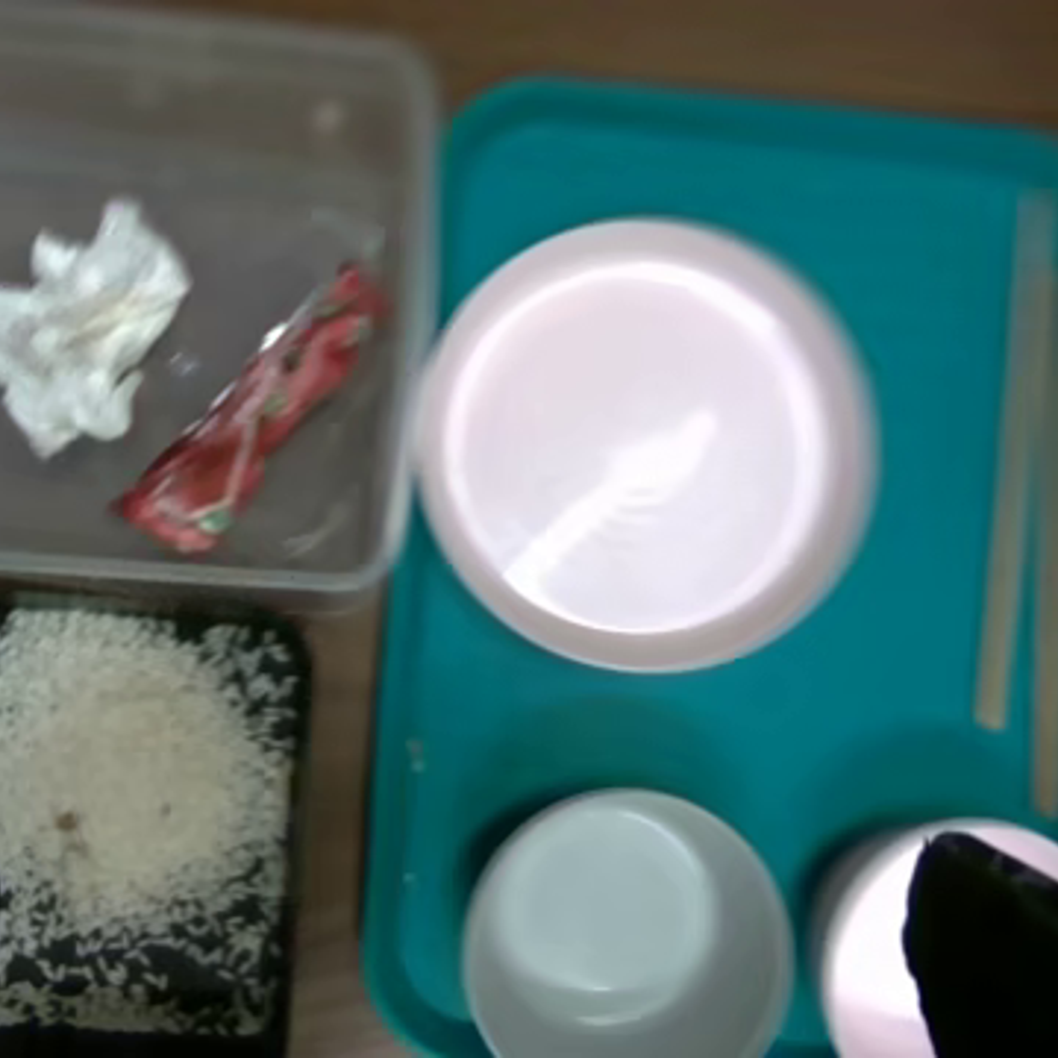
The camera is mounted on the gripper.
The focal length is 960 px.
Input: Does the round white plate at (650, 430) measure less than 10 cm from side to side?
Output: No.
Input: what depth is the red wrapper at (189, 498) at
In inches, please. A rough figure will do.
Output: Roughly 15 in.
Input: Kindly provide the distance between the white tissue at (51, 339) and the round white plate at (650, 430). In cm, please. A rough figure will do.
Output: Roughly 24 cm.
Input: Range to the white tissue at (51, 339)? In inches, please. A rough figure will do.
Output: Roughly 14 in.
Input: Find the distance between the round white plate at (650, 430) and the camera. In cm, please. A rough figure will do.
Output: Roughly 41 cm.
